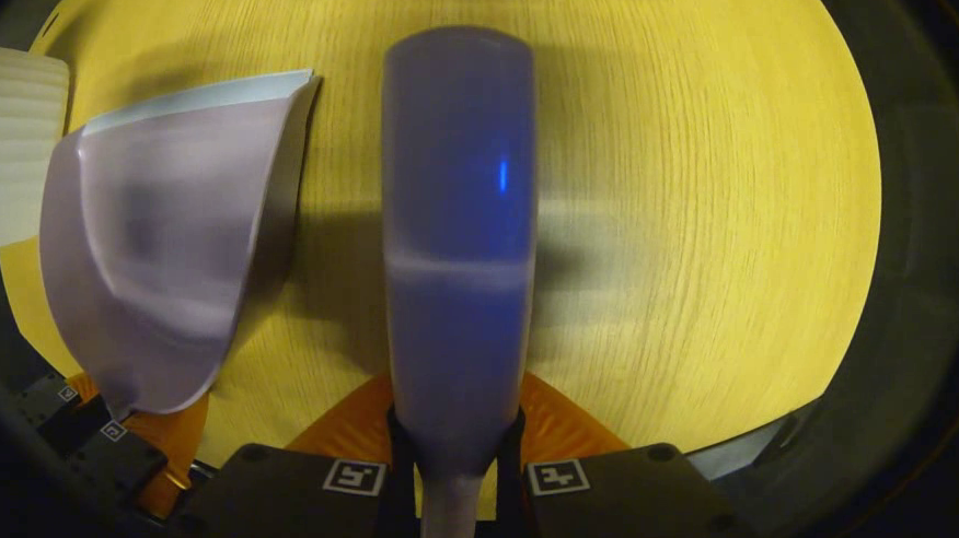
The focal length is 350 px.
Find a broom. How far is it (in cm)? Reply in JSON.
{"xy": [459, 215], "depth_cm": 7.0}
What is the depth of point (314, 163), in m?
0.121
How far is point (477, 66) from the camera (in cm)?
6.4
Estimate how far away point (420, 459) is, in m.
0.094
